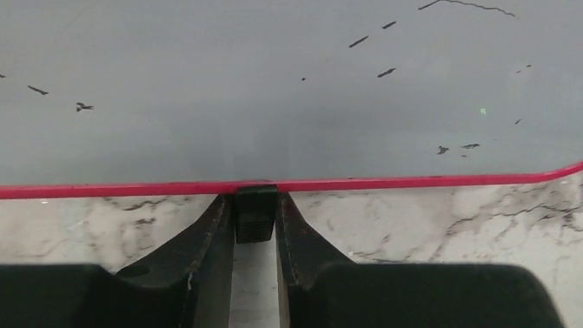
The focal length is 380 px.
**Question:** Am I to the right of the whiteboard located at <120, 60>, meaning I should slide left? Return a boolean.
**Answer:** True

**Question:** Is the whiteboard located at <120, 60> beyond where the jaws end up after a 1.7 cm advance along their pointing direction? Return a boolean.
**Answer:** True

